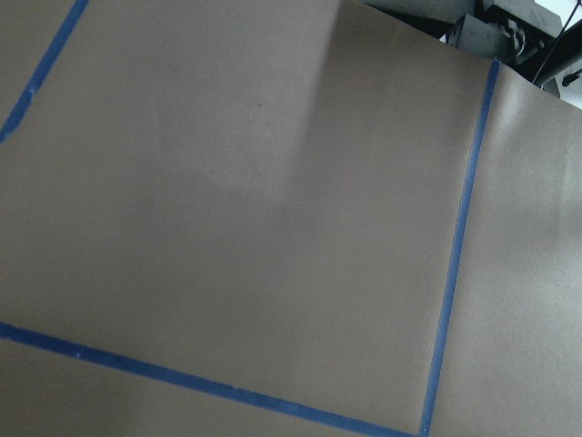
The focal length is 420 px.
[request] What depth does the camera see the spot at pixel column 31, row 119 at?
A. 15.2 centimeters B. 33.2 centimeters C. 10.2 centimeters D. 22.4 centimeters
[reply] B
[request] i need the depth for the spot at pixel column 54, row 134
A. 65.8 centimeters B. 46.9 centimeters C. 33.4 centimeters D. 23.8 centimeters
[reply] C
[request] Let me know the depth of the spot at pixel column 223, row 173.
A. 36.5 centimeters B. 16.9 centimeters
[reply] A
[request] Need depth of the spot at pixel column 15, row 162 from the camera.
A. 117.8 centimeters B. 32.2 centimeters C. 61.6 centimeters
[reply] B
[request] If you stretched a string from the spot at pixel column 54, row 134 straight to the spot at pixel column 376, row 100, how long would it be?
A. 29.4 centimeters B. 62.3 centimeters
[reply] A
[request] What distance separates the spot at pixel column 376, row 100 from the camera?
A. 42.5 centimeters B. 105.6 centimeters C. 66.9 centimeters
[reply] A
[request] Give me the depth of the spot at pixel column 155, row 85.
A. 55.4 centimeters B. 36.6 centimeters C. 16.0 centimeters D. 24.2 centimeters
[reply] B
